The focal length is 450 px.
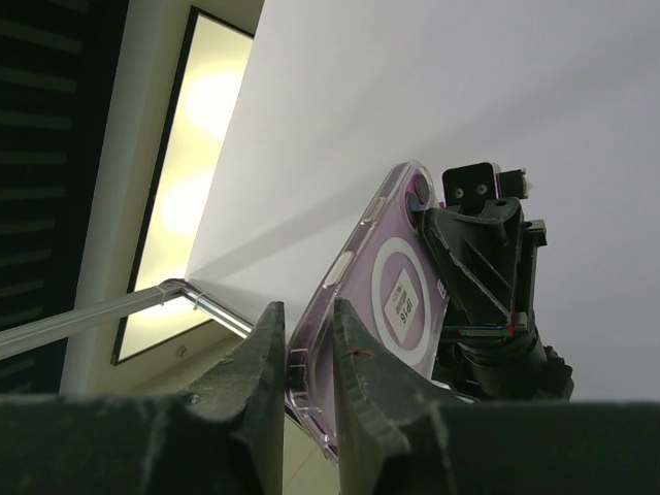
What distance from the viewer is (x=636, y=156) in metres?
0.64

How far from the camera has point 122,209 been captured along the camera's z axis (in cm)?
211.9

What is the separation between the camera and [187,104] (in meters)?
2.44

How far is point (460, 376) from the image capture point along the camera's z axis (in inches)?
13.99

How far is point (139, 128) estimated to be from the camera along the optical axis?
79.27 inches

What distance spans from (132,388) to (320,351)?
3599 mm

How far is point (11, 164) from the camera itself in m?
1.69

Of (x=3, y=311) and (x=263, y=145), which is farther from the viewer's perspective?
(x=3, y=311)

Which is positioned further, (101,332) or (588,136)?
(101,332)

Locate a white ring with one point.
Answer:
[400, 294]

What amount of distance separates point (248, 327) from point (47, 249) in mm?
1550

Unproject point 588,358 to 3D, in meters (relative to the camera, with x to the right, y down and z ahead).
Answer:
(0.406, 0.175, 0.706)

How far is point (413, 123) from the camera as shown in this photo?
0.76 m

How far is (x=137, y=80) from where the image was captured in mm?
1921

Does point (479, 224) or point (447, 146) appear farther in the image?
point (447, 146)

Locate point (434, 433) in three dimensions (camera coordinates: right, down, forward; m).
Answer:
(0.009, 0.017, 0.040)

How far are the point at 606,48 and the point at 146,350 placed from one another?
130.04 inches

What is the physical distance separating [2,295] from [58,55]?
1050 millimetres
